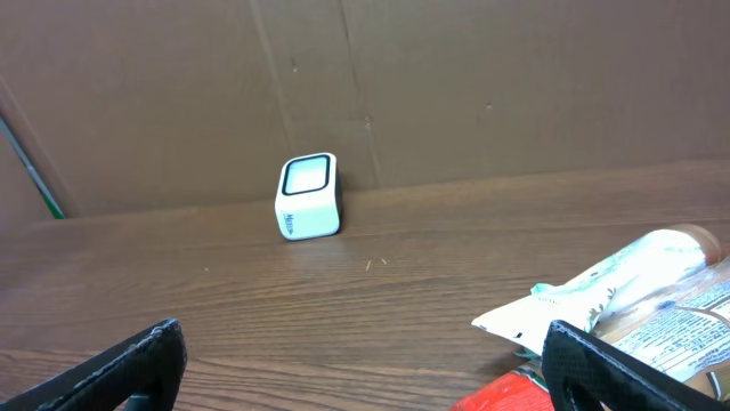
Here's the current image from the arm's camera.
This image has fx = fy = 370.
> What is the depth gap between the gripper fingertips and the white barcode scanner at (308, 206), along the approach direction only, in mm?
approximately 397 mm
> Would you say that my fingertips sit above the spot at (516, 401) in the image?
yes
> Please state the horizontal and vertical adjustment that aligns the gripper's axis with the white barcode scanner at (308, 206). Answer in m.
left by 0.077 m; down by 0.147 m
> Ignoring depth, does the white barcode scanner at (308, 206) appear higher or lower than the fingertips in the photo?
higher
